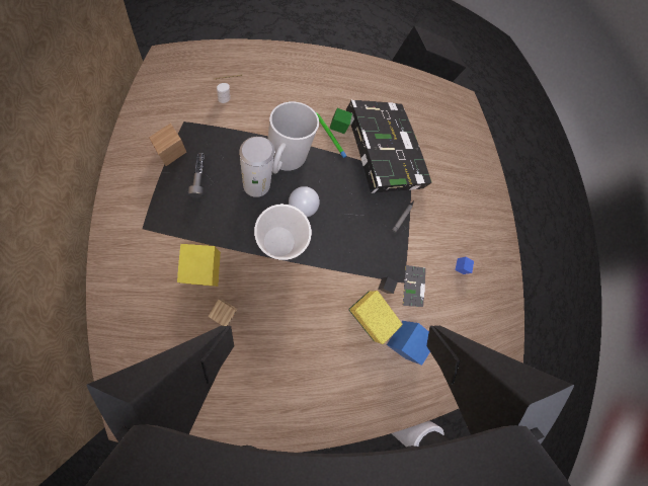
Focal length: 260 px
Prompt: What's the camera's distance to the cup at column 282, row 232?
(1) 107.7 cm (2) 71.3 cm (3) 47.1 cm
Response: (3) 47.1 cm

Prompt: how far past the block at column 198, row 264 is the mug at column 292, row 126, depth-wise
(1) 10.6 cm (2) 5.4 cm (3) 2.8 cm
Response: (1) 10.6 cm

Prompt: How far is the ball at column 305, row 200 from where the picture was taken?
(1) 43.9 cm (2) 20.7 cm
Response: (1) 43.9 cm

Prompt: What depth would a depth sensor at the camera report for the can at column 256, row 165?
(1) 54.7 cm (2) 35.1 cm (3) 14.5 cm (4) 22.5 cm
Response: (2) 35.1 cm

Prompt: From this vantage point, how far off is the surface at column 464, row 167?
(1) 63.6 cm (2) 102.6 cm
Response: (1) 63.6 cm

